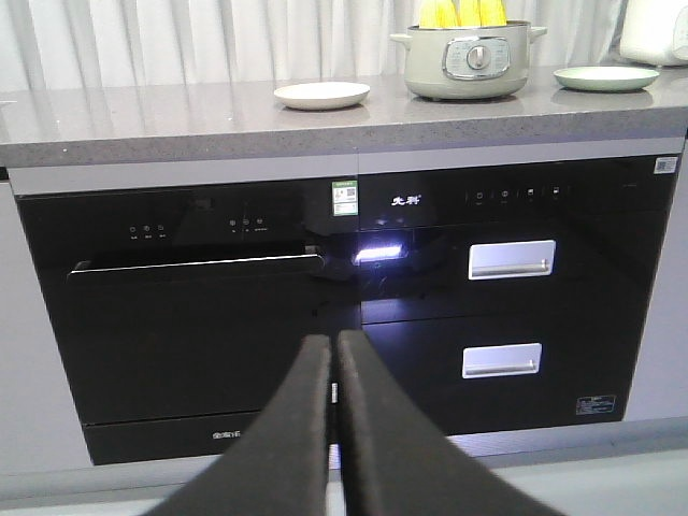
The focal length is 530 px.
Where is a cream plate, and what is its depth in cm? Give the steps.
Location: (333, 101)
Opposite edges: (279, 98), (368, 92)
Size in pixels = sqrt((368 - 279)^2 + (98 - 92)^2) = 89 px
Actual size: about 17.3 cm
Depth = focal length * actual size / size in pixels = 530 * 17.3 / 89 = 103.0 cm
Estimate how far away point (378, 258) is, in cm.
100.9
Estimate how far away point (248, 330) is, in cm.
104.7
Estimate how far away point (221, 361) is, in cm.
107.0
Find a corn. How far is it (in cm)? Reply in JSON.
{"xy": [431, 16], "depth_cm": 108.7}
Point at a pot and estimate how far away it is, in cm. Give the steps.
Location: (459, 61)
Opposite edges: (468, 27), (472, 98)
Size in pixels = sqrt((472 - 468)^2 + (98 - 27)^2) = 71 px
Actual size: about 12.5 cm
Depth = focal length * actual size / size in pixels = 530 * 12.5 / 71 = 93.3 cm
